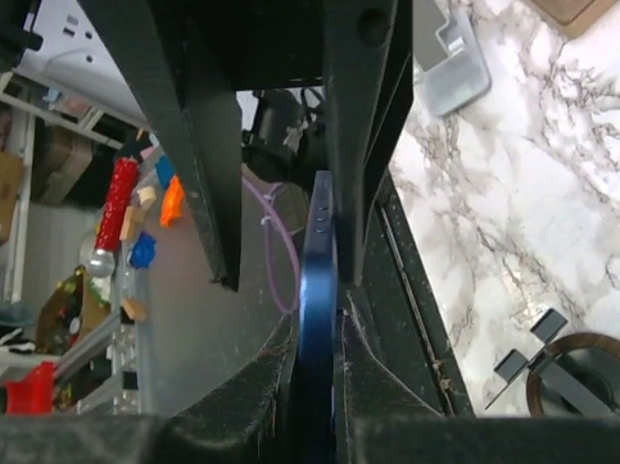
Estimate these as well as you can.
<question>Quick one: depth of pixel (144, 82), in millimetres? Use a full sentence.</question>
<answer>Pixel (144, 82) has a depth from the camera of 140 mm.</answer>
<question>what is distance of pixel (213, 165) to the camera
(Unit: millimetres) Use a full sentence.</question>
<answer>Pixel (213, 165) sits 157 mm from the camera.</answer>
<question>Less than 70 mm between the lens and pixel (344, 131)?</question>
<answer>No.</answer>
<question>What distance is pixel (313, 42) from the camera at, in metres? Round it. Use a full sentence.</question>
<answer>The estimated depth of pixel (313, 42) from the camera is 0.17 m.</answer>
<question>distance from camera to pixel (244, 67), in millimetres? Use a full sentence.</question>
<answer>Pixel (244, 67) lies at roughly 179 mm from the camera.</answer>
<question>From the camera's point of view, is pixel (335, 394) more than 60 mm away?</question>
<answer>Yes.</answer>
